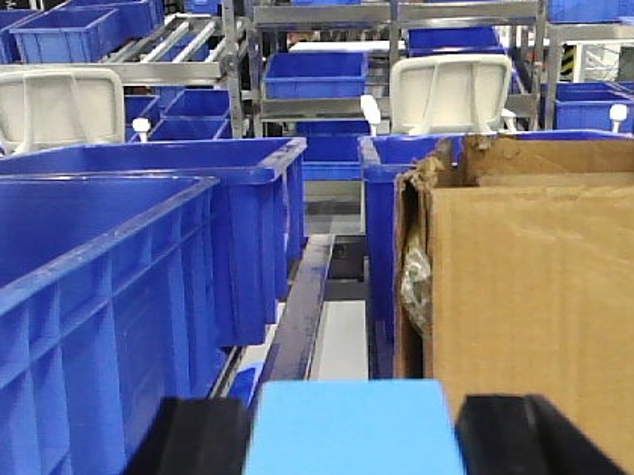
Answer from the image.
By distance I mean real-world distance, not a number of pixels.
1. Tell me the distance between pixel (276, 364) and pixel (536, 299). Answer in a sentence.
The straight-line distance between pixel (276, 364) and pixel (536, 299) is 0.313 meters.
2. Do you have the light-blue block in sight? Reply YES or NO.
YES
3. how far between pixel (266, 198) and pixel (70, 115)
Answer in a sentence.
The distance separating pixel (266, 198) and pixel (70, 115) is roughly 1.848 meters.
